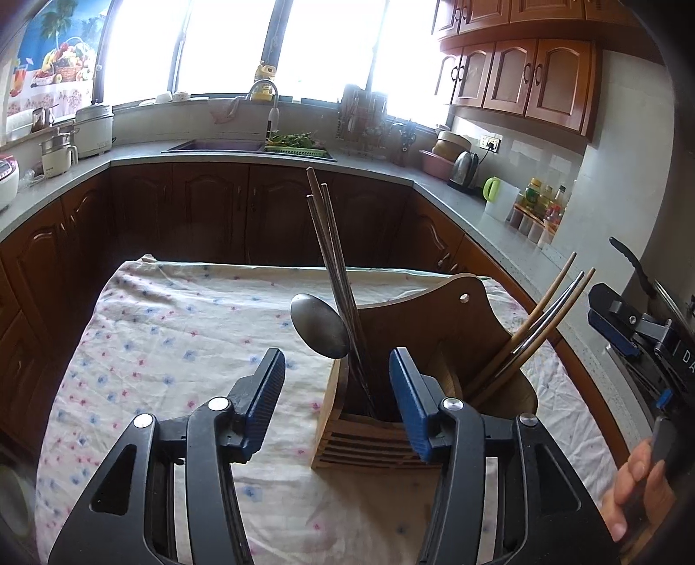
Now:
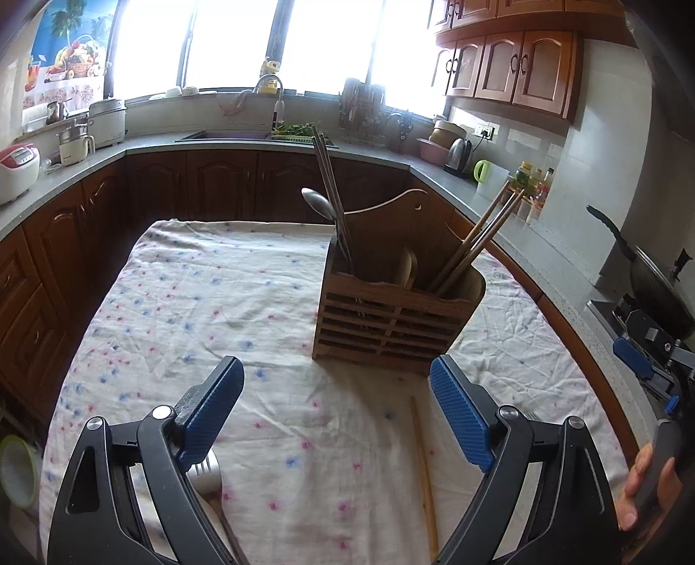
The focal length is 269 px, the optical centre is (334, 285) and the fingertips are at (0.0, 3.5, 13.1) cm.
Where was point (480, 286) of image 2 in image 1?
[531, 399]
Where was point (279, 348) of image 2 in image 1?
[270, 457]
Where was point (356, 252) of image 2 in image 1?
[371, 356]
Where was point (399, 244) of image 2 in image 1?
[431, 343]
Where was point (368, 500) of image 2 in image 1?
out of view
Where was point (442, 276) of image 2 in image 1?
[484, 378]
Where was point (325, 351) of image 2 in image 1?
[328, 465]
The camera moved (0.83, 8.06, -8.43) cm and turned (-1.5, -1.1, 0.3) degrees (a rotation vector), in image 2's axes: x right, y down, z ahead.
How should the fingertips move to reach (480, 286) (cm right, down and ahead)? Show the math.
In image 1: (531, 399)
Lens distortion: too large to triangulate
Depth ≈ 22.1 cm
Right of the camera ≈ 13.4 cm
Down from the camera ≈ 0.1 cm
From the fingertips = (right, down, depth) − fingertips = (13.4, 0.1, 22.1) − (0.0, 3.5, 13.1) = (13.4, -3.4, 9.0) cm
Between the fingers? no
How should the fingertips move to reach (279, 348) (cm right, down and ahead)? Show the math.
In image 1: (270, 457)
Lens distortion: too large to triangulate
Depth ≈ 29.2 cm
Right of the camera ≈ -6.2 cm
Down from the camera ≈ 7.1 cm
From the fingertips = (right, down, depth) − fingertips = (-6.2, 7.1, 29.2) − (0.0, 3.5, 13.1) = (-6.2, 3.6, 16.1) cm
Between the fingers? no
